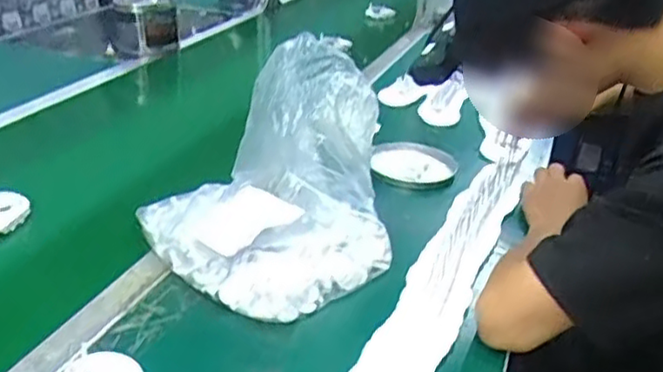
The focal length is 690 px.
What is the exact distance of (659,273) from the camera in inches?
24.60

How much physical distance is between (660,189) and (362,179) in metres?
0.323

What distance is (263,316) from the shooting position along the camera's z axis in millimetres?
657

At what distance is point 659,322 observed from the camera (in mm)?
682

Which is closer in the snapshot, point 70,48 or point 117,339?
point 117,339

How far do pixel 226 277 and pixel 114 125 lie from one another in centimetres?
107.3

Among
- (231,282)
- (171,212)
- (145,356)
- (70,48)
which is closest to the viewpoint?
(145,356)

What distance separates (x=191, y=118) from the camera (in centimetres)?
158.3

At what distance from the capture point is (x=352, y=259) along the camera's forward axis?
740 mm

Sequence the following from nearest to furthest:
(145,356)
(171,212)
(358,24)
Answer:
(145,356) < (171,212) < (358,24)

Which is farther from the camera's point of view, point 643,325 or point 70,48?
point 70,48

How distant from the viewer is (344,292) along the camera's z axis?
0.707m

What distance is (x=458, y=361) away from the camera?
62.0 cm

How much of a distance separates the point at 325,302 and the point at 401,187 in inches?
12.41

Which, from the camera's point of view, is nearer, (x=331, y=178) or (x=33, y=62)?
(x=331, y=178)

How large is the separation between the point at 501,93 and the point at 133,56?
2.576ft

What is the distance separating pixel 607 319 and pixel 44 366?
0.533 m

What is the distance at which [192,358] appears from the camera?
60.8 cm

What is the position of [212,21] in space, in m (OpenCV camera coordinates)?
(-0.292, -0.406, 1.709)

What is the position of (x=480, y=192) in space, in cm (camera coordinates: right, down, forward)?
(18.6, 0.8, 86.4)

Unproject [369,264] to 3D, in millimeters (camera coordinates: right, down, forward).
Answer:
(41, 84, 745)

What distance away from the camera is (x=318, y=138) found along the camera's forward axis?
755 mm

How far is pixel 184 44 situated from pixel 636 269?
117.1 cm
